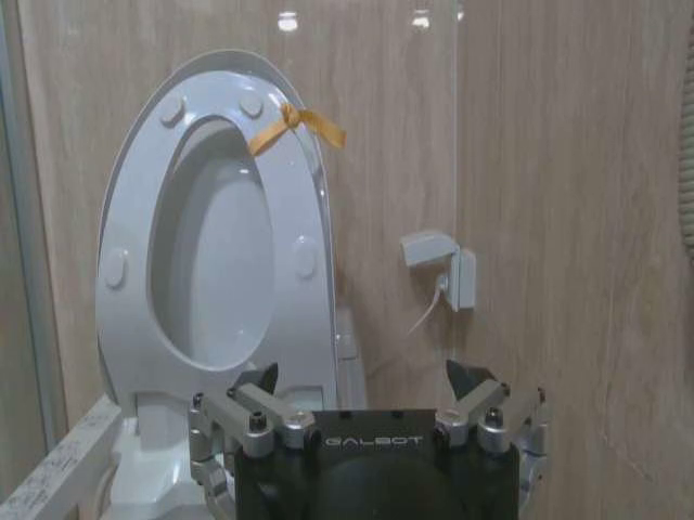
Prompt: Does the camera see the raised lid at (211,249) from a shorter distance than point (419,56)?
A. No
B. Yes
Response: B

